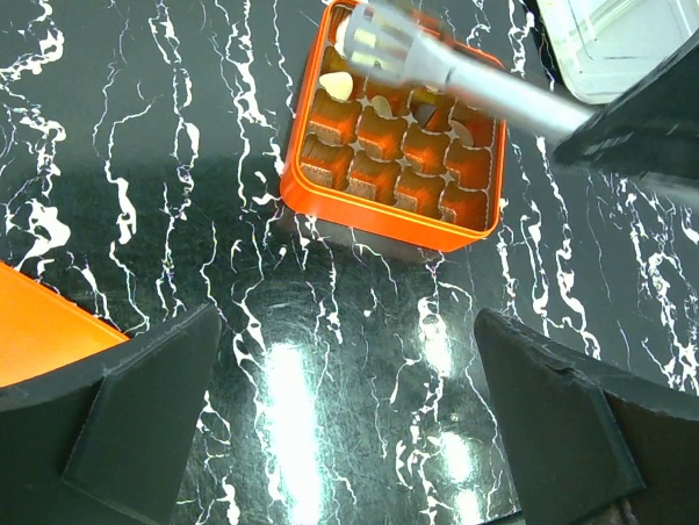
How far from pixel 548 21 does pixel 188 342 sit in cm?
59.2

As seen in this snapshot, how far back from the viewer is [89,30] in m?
0.369

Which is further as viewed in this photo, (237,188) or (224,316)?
(237,188)

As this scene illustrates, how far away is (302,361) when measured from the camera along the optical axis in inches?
14.54

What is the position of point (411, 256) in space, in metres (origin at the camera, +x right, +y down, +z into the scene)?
(0.058, -0.006, 0.421)

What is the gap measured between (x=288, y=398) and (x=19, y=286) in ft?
0.676

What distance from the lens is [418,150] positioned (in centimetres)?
43.1

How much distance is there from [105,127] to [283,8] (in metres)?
0.203

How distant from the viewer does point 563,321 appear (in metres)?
0.462

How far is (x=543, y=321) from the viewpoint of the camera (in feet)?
1.490

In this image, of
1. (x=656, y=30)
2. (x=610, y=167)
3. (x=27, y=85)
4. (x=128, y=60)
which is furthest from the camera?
(x=656, y=30)

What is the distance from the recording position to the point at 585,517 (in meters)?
0.085

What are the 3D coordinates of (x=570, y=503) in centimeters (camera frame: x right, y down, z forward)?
(4.5, 4.9, 9.0)

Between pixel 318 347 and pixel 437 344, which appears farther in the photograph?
pixel 437 344

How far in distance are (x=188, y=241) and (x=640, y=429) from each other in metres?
0.341

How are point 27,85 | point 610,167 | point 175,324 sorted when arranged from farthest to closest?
point 27,85
point 610,167
point 175,324

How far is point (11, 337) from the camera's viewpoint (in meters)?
0.305

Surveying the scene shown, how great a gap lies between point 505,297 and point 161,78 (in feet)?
1.218

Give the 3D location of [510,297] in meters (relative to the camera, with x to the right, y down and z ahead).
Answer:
(0.160, 0.035, 0.447)

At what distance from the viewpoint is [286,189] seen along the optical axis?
373 mm

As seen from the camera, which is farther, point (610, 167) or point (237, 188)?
point (237, 188)

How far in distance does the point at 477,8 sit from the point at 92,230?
1.533 ft

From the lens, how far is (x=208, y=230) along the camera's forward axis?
14.43 inches
